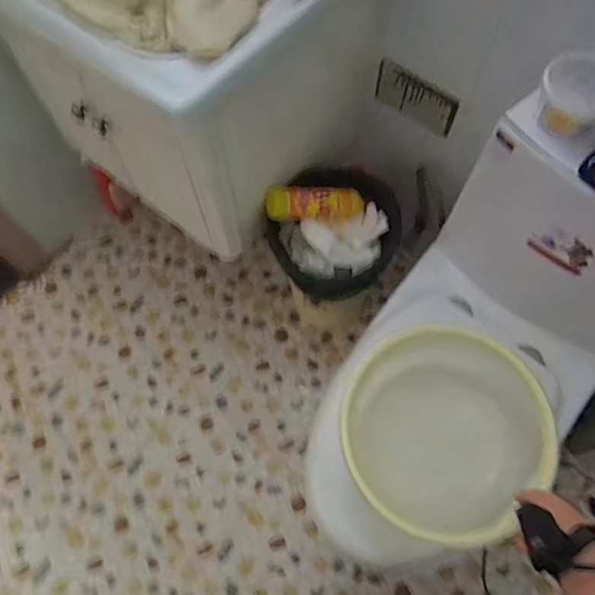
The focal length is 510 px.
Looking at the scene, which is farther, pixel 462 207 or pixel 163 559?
pixel 163 559

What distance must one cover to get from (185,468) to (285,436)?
0.256 metres

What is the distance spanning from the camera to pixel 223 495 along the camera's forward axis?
3.986 feet

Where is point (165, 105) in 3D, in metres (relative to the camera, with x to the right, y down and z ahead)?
(-0.163, -0.237, 0.630)

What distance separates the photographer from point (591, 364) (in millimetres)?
926

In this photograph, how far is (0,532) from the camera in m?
1.198

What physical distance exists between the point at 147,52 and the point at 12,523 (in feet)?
3.659

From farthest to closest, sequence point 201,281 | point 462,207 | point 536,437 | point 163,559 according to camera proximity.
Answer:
point 201,281 > point 163,559 > point 462,207 > point 536,437

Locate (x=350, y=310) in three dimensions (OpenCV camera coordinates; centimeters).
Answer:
(14.2, 3.4, 137.1)

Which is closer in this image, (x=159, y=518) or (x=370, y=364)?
(x=370, y=364)

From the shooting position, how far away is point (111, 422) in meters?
1.288

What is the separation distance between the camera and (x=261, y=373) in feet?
4.342

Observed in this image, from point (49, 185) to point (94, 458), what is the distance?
770 mm

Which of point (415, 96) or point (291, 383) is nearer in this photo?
point (415, 96)

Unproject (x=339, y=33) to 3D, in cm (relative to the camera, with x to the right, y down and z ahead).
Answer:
(8.1, -50.5, 97.9)

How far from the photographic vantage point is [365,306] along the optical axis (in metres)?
1.373

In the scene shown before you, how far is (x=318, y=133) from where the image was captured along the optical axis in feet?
3.850

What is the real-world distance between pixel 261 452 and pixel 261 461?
21 mm

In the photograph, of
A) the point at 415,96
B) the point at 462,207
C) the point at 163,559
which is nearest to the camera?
the point at 462,207

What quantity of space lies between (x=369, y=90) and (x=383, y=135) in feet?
0.343

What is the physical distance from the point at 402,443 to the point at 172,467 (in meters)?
0.694

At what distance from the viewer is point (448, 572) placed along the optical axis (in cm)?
113.4

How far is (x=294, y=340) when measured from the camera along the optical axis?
1362 millimetres
